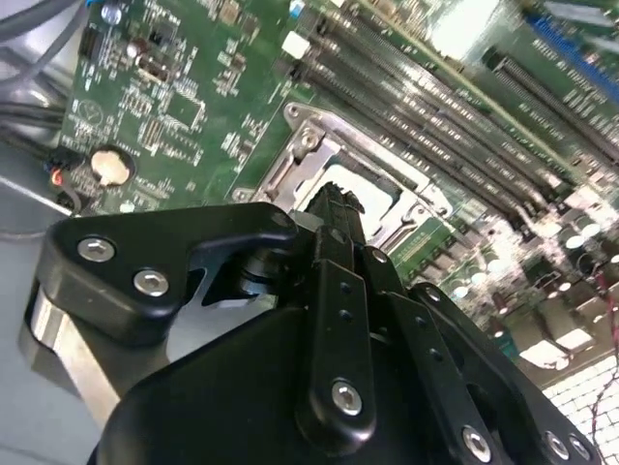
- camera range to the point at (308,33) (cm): 14.6
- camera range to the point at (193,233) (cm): 8.8
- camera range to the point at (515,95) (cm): 16.6
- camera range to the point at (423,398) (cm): 7.2
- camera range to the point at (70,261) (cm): 6.6
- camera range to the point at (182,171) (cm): 20.6
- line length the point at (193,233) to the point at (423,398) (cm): 5.9
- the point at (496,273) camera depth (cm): 22.7
